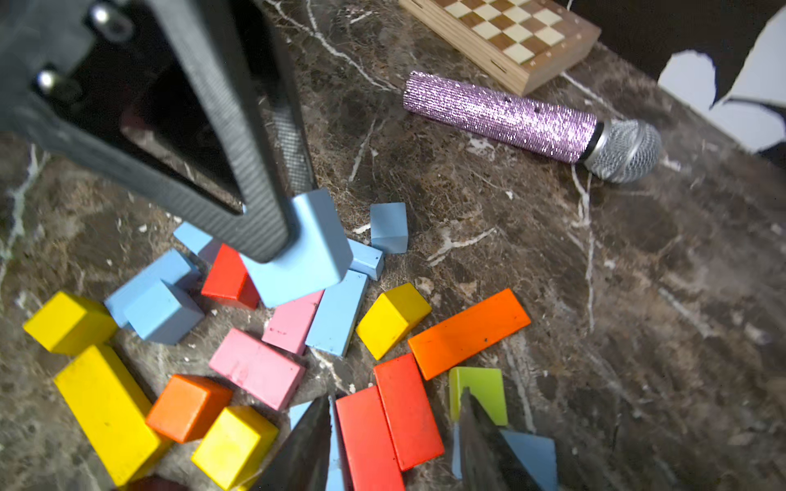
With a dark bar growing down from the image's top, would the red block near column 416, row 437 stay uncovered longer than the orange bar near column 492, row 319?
Yes.

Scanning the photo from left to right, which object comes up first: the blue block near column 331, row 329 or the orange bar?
The blue block.

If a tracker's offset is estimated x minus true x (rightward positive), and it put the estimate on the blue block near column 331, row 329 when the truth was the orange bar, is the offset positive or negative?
Negative.

